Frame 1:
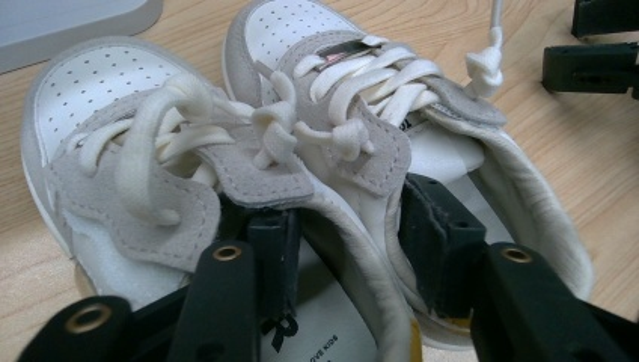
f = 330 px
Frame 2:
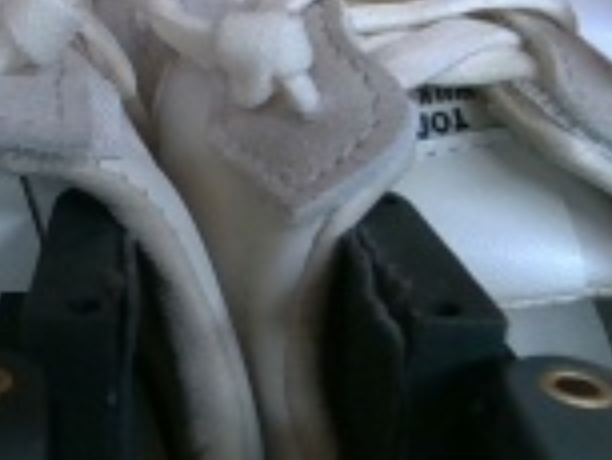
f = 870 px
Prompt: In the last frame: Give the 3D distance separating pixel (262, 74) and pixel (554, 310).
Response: ~4.3 cm.

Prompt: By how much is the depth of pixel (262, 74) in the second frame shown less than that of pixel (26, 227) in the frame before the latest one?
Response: 3.2 cm.

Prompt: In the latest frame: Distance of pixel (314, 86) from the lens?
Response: ~9.5 cm.

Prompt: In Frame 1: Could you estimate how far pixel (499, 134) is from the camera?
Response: ~9.2 cm.

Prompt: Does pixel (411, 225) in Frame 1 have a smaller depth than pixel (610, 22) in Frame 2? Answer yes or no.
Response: Yes.

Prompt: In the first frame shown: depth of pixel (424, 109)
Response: ~9.2 cm.

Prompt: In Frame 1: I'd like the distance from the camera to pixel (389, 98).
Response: ~9.0 cm.

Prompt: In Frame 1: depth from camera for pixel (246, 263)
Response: ~6.3 cm.

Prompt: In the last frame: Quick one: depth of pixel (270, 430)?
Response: ~8.8 cm.

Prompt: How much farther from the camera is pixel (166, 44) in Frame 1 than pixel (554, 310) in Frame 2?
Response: 5.8 cm.

